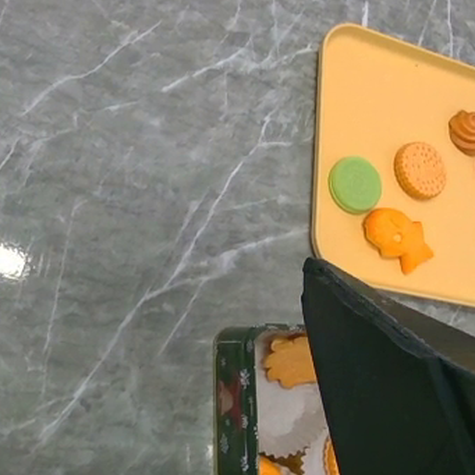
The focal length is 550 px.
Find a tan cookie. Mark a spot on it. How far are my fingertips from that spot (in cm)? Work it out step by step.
Where the fingertips would meet: at (144, 267), depth ≈ 14.9 cm
Tan cookie: at (421, 174), depth ≈ 44.5 cm
Ahead = object depth - fingertip depth = 44.5 - 14.9 = 29.6 cm
Right of the fingertips ≈ 21.5 cm
Down from the fingertips ≈ -4.1 cm
Total distance = √(ahead² + right² + down²) = √(29.6² + 21.5² + (-4.1)²) = 36.8 cm
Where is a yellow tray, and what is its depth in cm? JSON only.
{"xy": [389, 94], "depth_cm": 47.1}
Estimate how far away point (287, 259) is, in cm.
40.1
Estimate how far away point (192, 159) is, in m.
0.395
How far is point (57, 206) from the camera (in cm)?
35.4
